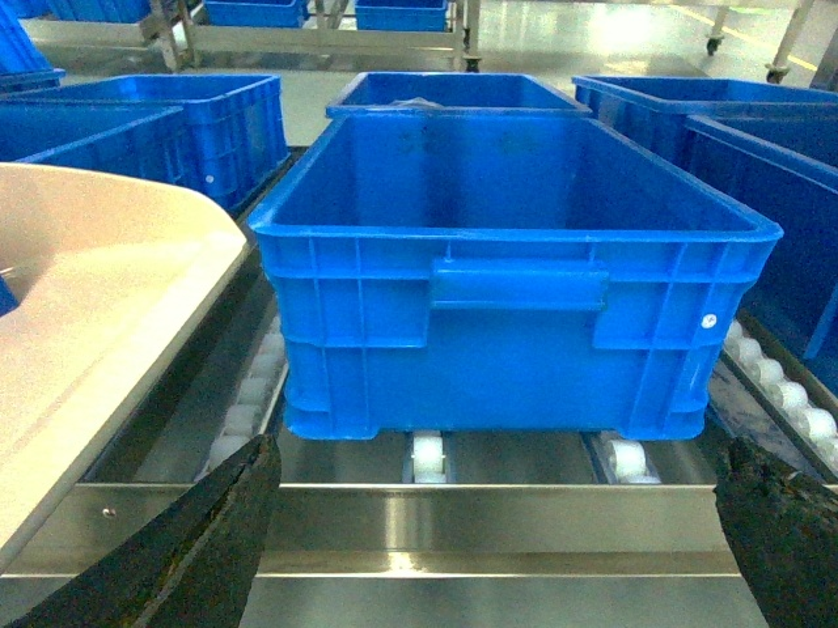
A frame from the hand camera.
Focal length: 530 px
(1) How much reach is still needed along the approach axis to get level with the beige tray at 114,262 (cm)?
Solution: 18.0 centimeters.
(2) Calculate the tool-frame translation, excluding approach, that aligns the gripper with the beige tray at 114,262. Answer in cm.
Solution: Left 18.0 centimeters, down 4.1 centimeters.
